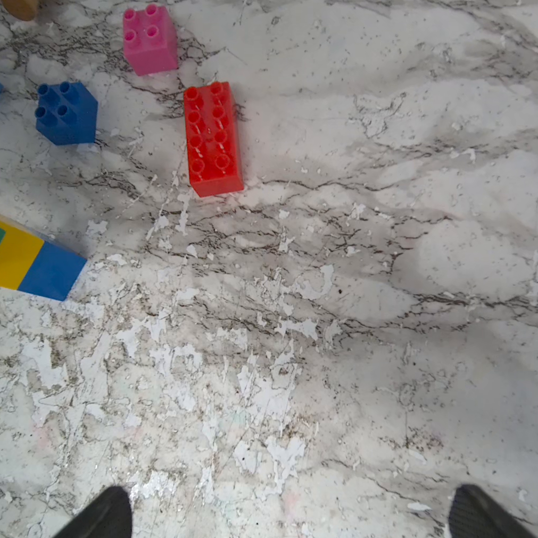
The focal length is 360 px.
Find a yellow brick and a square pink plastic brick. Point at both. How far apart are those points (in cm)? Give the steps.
Yellow brick: at (21, 245), depth: about 19.1 cm
Square pink plastic brick: at (149, 32), depth: about 24.5 cm
Offset across the image: about 15.2 cm
Depth offset = 24.5 - 19.1 = 5.4 cm
Total distance = sqrt(offset across the image^2 + depth offset^2) = sqrt(15.2^2 + 5.4^2) = 16.1 cm
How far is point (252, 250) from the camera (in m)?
0.237
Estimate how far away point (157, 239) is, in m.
0.246
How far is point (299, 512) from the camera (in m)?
0.210
